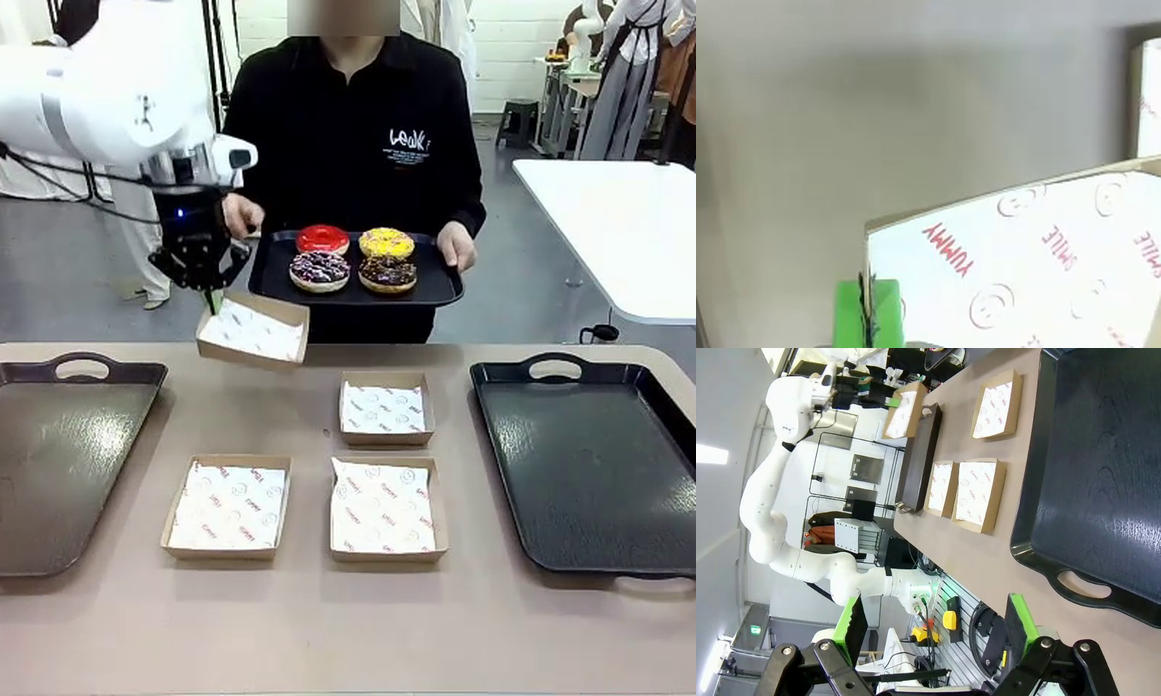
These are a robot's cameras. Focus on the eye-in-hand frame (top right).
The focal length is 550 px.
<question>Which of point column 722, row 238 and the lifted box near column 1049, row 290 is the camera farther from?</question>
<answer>point column 722, row 238</answer>
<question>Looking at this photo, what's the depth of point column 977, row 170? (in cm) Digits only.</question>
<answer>33.7</answer>
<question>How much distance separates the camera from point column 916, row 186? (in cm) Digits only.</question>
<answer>33.3</answer>
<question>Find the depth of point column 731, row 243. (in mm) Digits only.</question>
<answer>326</answer>
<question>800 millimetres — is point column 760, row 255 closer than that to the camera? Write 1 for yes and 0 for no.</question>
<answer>1</answer>
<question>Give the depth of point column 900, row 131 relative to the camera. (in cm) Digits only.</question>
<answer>32.1</answer>
